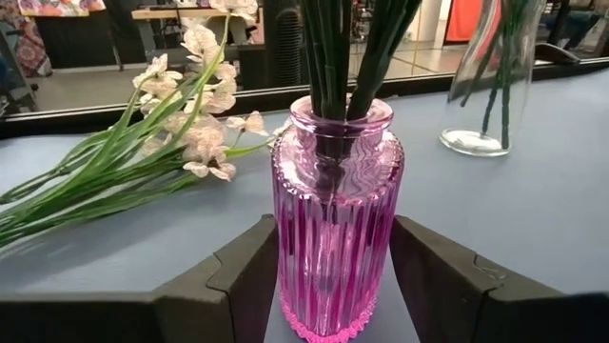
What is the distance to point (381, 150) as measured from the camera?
0.296ft

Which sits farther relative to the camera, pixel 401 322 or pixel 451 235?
pixel 451 235

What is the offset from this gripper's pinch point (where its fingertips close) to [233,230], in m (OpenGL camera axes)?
(-0.051, -0.012, -0.063)

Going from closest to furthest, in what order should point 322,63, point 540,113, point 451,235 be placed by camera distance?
point 322,63 < point 451,235 < point 540,113

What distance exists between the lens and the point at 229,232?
0.17 metres

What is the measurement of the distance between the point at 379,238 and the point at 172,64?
2.78 meters

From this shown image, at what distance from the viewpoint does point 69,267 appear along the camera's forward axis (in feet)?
0.49

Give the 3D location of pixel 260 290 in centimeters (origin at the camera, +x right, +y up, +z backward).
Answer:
(-1.2, -3.0, -8.0)

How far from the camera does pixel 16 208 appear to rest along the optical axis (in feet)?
0.51

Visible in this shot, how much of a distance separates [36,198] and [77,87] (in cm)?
412.3

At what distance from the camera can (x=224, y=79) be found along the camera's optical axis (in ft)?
0.79

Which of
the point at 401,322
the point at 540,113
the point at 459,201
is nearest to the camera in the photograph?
the point at 401,322

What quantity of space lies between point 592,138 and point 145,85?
387 mm

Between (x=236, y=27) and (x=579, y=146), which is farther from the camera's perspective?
(x=236, y=27)

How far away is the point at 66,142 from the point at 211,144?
15.1 centimetres

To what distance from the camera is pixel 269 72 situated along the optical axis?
1212 mm

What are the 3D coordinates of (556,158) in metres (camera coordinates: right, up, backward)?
(0.196, 0.012, -0.240)

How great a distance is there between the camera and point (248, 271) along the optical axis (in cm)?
7.0

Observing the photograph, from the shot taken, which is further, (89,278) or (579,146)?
(579,146)

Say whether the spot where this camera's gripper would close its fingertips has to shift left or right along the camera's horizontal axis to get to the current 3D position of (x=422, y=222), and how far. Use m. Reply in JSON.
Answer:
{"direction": "right", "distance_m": 0.056}

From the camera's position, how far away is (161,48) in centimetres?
244.9

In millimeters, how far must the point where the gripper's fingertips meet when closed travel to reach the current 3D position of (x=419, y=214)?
93

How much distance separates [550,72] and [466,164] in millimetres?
342

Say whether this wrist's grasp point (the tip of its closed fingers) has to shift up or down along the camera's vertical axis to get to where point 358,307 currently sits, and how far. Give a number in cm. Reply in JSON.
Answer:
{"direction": "down", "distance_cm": 2.8}

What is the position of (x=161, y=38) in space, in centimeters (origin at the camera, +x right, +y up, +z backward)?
(-115.3, 107.1, -241.5)

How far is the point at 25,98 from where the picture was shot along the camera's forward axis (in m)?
2.79

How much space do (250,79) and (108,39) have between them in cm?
273.6
